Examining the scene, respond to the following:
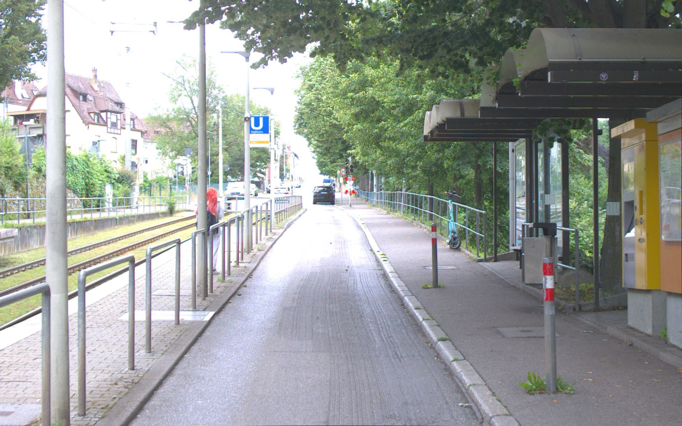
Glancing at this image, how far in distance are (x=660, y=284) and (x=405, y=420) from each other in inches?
152

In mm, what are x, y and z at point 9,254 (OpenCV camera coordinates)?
(-9943, 1377, 36770)

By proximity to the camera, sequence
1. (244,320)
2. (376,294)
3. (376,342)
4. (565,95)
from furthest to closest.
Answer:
1. (376,294)
2. (244,320)
3. (376,342)
4. (565,95)

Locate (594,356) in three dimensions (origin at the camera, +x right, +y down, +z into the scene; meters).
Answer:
(2.20, 1.26, 10.50)

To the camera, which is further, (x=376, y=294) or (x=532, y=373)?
(x=376, y=294)

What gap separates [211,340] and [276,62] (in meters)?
8.42

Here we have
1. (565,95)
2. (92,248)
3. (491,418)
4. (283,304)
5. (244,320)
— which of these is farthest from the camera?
(92,248)

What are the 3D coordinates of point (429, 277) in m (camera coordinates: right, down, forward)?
(1.47, 1.11, 19.68)

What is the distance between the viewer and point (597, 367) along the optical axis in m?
9.90

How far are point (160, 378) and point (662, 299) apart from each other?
15.1ft

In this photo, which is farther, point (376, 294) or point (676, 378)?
point (376, 294)

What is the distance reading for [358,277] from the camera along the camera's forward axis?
20.5 meters

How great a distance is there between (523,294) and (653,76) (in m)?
7.42

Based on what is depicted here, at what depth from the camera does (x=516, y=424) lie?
767 centimetres

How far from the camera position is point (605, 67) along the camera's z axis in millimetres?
9470

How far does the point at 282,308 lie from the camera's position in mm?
15314

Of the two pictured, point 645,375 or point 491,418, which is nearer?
point 491,418

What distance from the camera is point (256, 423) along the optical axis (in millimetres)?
7942

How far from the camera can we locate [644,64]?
9445 mm

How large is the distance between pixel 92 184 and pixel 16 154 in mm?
12970

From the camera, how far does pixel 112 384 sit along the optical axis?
911 cm

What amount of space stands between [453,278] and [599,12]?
5.30m

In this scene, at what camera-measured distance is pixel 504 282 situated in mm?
18535
